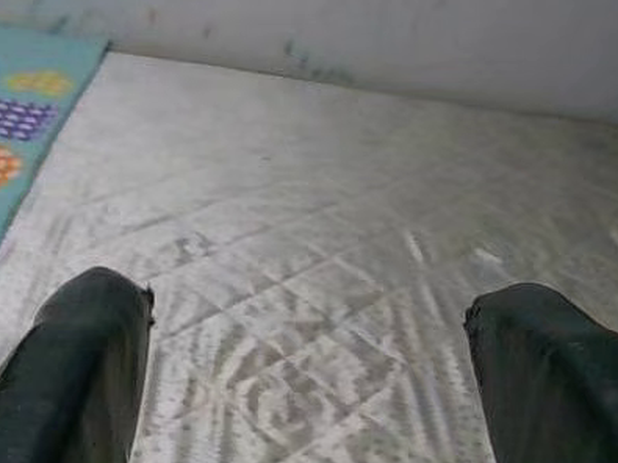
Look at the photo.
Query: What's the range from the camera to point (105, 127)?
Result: 101.0 centimetres
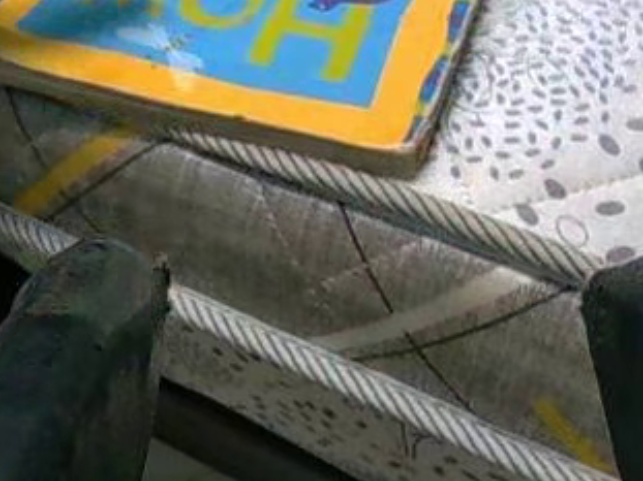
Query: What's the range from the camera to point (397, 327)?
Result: 26.2 centimetres
